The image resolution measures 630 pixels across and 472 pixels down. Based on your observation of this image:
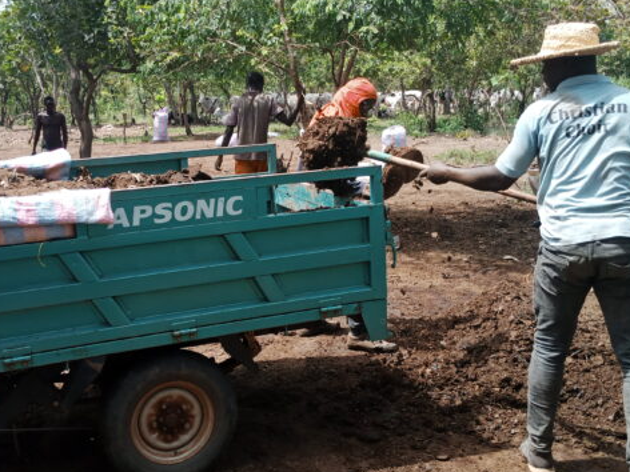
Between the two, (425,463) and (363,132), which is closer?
(425,463)

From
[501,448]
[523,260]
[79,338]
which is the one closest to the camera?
[79,338]

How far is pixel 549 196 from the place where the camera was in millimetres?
3773

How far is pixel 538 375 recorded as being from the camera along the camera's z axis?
3.95 metres

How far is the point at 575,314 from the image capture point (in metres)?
3.83

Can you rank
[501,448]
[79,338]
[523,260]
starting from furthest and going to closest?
[523,260] → [501,448] → [79,338]

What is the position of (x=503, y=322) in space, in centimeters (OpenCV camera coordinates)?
(130, 59, 559)

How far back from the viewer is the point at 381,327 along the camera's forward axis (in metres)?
4.24

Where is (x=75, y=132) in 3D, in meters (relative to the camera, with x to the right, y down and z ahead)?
(-10.53, -4.54, 34.13)

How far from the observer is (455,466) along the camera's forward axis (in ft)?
13.4

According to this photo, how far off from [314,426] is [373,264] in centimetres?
103

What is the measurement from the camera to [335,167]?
5004 mm

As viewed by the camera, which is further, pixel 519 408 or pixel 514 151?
pixel 519 408

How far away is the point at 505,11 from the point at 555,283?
7.76 m

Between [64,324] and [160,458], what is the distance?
2.70 feet

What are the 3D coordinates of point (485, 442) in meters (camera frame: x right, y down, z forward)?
(0.91, 1.10, 4.36)

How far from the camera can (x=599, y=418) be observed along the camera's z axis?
461 cm

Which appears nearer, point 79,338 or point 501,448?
point 79,338

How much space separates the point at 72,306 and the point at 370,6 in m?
5.98

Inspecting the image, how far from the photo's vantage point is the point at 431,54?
2318 centimetres

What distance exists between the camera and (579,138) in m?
3.65

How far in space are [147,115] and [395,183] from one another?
3880cm

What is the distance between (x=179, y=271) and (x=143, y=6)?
7.05 metres
